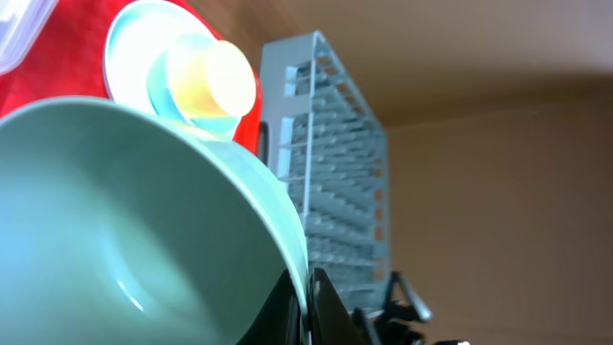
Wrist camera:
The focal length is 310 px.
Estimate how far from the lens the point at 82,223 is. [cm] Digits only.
12.5
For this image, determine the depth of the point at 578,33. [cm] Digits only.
59.0
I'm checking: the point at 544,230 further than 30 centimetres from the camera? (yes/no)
yes
